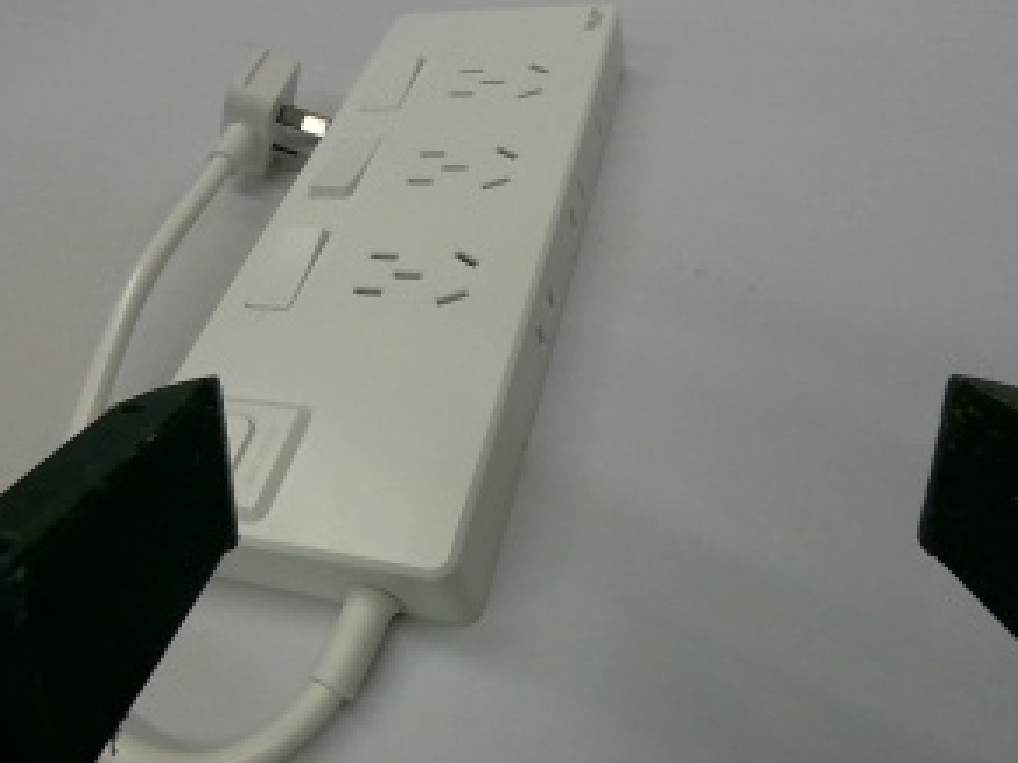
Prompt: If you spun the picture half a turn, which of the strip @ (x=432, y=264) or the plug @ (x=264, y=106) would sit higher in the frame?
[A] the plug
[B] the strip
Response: [B] the strip

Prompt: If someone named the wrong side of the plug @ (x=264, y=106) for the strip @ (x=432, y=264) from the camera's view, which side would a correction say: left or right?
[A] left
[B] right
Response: [B] right

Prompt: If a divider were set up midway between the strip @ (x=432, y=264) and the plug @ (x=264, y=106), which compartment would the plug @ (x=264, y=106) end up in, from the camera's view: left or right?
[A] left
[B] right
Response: [A] left

